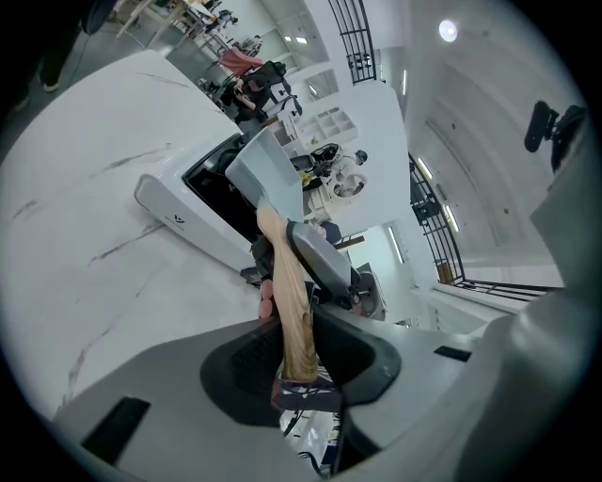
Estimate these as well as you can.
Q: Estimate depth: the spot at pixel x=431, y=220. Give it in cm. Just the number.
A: 314.0
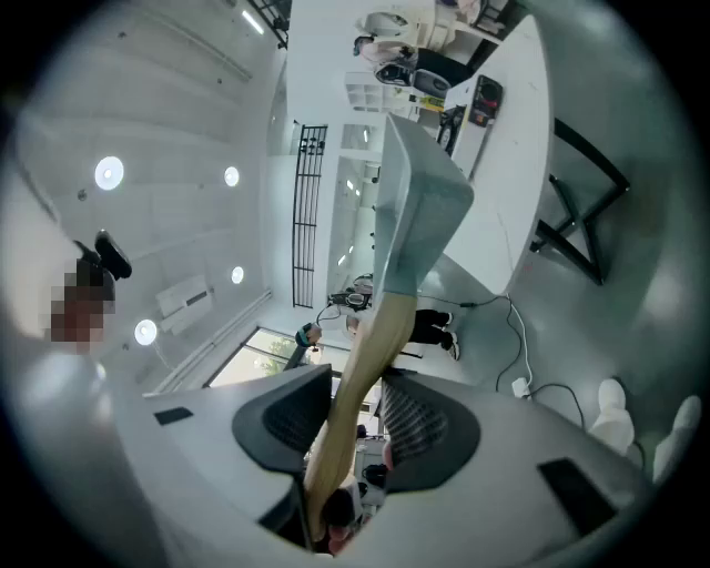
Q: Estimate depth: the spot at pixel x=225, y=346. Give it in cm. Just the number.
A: 399.3
